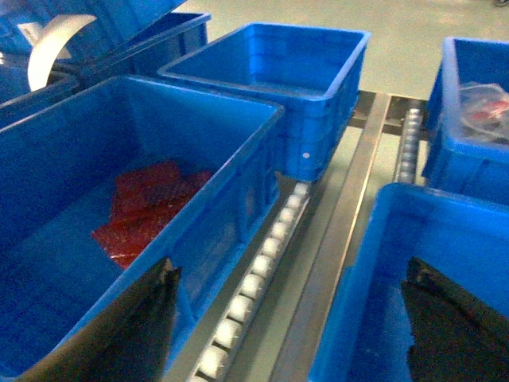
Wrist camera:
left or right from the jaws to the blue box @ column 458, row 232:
right
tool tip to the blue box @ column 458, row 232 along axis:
7.6 in
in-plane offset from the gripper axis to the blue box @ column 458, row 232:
7.8 in right, 5.2 in down
